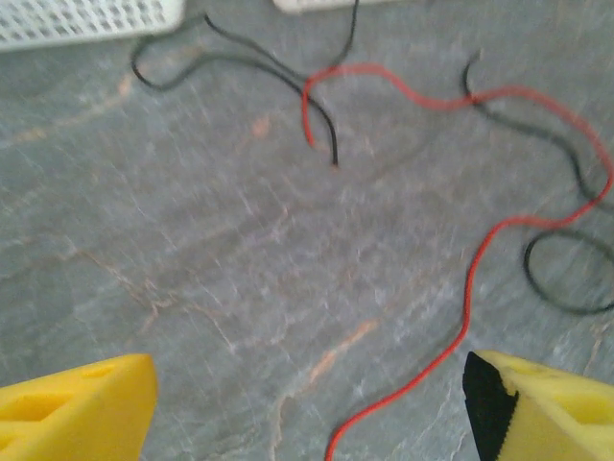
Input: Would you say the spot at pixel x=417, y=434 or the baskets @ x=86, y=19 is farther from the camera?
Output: the baskets @ x=86, y=19
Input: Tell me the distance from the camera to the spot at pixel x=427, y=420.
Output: 220 millimeters
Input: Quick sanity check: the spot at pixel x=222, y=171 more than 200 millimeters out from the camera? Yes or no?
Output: yes
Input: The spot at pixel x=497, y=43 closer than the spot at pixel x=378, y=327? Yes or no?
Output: no
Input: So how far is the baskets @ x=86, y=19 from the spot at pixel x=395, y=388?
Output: 341 millimeters
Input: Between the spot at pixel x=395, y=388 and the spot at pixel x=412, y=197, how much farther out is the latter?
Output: 57 millimeters
